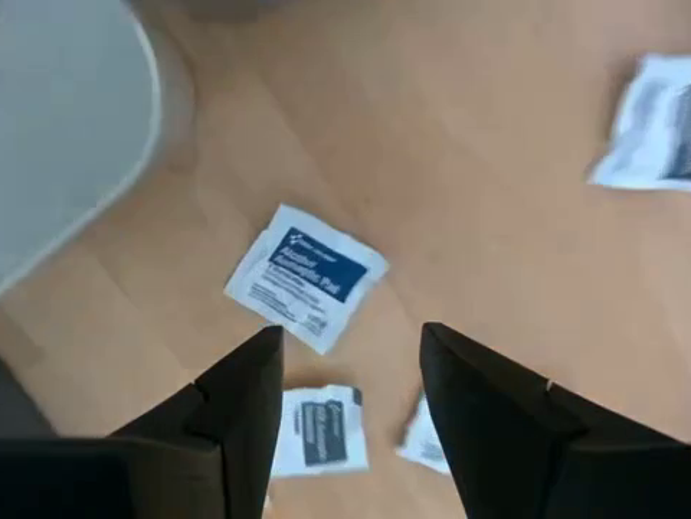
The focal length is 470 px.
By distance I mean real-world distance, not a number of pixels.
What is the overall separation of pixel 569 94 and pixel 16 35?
0.661 ft

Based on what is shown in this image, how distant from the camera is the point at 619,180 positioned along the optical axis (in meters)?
0.19

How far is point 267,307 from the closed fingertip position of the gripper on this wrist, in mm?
89

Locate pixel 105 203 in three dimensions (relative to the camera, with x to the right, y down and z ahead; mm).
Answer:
(-53, -12, 97)

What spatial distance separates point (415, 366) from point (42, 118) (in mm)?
179

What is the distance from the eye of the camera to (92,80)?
0.16 m

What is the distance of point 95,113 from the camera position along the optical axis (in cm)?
16.2

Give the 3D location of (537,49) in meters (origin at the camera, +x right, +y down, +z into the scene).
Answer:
(0.070, -0.077, 0.177)

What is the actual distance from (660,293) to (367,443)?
143 mm

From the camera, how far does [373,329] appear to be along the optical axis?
0.20m

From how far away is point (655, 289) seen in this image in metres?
0.21

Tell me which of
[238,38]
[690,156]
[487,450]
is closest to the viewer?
[487,450]

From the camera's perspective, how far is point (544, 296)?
204mm

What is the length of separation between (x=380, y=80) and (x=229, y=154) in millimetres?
63

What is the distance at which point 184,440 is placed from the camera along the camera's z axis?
0.06 m

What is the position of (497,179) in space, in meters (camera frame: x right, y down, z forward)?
(0.059, -0.031, 0.187)

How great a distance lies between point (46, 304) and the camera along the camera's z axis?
182mm

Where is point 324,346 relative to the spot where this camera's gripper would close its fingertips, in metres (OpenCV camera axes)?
(-0.010, 0.018, 0.090)

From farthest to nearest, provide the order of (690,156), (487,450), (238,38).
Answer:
1. (690,156)
2. (238,38)
3. (487,450)

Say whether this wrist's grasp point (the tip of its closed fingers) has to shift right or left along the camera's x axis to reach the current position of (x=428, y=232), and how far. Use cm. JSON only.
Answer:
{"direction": "right", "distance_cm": 3.2}

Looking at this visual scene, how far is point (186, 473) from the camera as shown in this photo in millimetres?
44

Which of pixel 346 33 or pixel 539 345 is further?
pixel 539 345

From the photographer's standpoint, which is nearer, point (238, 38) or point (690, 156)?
point (238, 38)

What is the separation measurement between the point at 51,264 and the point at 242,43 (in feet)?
0.38

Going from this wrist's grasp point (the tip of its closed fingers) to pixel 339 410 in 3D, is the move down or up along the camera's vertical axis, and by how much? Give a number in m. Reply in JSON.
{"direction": "down", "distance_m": 0.048}

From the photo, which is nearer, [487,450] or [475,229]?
[487,450]

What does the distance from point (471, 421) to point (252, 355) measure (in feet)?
0.13
